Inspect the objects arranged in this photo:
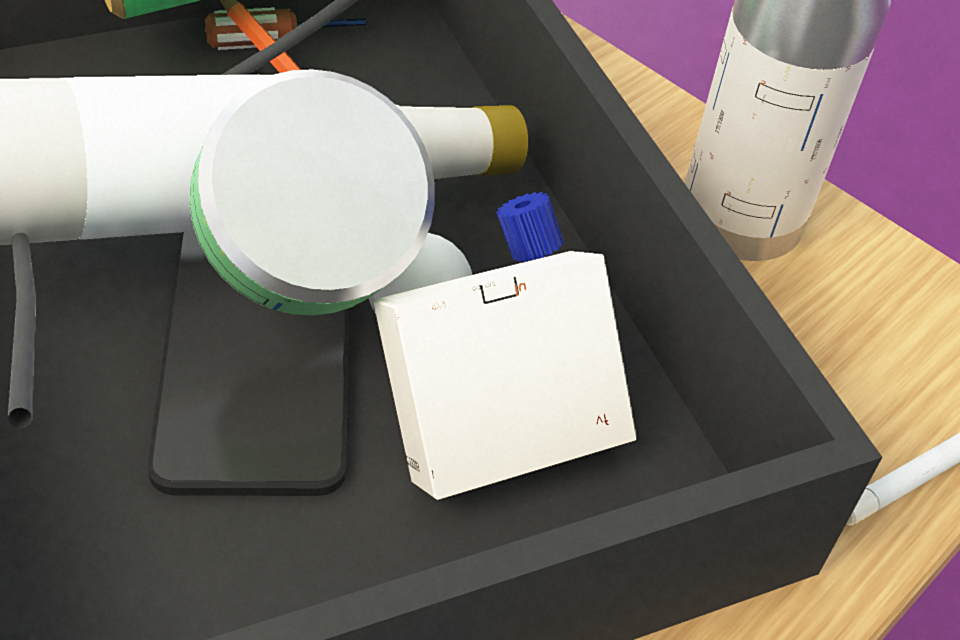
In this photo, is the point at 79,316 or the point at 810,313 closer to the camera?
the point at 79,316

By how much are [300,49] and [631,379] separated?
25.3cm

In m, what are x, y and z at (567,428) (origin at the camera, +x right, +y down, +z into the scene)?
(0.032, 0.040, 0.479)

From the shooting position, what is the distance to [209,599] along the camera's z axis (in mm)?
452

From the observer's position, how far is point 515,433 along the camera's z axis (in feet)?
1.549

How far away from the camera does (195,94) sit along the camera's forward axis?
0.488 meters

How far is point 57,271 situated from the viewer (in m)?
0.546

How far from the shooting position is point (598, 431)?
483 millimetres

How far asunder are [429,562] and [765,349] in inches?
5.57

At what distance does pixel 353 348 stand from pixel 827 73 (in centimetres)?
21.7

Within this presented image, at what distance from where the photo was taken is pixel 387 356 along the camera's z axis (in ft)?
1.571

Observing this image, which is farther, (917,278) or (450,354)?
(917,278)

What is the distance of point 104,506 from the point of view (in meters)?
0.473

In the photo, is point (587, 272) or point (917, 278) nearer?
point (587, 272)

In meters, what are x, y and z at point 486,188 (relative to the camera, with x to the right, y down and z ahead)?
(0.003, -0.061, 0.601)

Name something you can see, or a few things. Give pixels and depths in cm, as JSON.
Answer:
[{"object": "gear", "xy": [530, 227], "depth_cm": 49.6}, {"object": "can", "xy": [311, 192], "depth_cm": 45.7}]

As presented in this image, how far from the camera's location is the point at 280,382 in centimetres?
50.7

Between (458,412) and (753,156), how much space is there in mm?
178
